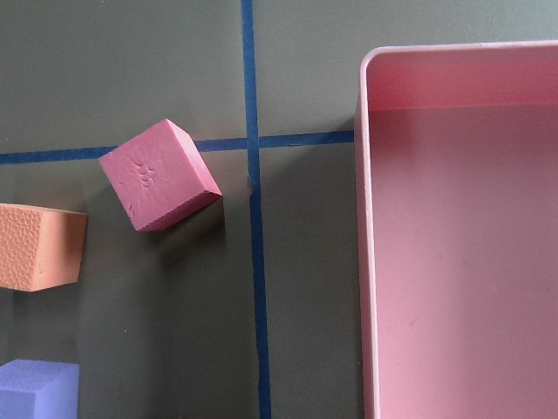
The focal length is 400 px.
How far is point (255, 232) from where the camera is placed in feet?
1.145

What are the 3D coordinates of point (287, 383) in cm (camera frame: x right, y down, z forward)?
(0.6, 14.9, 34.2)

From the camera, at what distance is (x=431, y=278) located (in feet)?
1.105

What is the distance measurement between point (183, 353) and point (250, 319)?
0.066m

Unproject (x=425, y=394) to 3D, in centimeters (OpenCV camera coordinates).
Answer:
(12.1, 15.5, 33.3)

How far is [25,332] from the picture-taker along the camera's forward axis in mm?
358

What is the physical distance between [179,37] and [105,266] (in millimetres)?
214

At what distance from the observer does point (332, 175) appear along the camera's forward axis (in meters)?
0.347

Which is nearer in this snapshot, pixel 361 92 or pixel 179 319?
pixel 361 92

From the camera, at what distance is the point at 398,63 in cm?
25.9

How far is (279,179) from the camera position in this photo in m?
0.349

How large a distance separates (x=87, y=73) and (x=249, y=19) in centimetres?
15.4

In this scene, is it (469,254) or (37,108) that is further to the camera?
(37,108)

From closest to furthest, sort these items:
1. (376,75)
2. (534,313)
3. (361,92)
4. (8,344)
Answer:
(361,92)
(376,75)
(534,313)
(8,344)

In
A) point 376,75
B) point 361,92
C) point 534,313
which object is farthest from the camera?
point 534,313

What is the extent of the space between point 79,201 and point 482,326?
0.362 m

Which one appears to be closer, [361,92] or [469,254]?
[361,92]

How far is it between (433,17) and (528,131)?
12.5 centimetres

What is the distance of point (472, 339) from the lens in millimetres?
333

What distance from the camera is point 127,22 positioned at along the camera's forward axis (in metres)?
0.363

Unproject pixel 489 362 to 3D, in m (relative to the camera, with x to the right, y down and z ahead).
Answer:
(0.172, 0.127, 0.331)

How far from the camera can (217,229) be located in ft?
1.152

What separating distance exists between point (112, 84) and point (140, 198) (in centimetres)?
13.2
